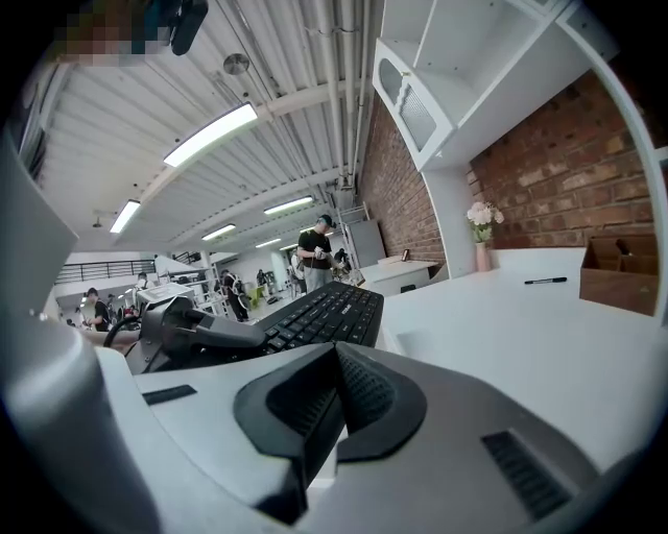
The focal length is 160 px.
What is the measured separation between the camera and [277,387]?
2.23 inches

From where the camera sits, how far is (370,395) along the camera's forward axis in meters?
0.07

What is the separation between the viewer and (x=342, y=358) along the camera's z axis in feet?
0.30

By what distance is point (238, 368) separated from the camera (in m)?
0.06

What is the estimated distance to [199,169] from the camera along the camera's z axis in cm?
188.6

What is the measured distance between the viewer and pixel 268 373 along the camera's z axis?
0.208 feet

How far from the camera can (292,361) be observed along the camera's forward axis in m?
0.08

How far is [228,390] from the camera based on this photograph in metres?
0.05
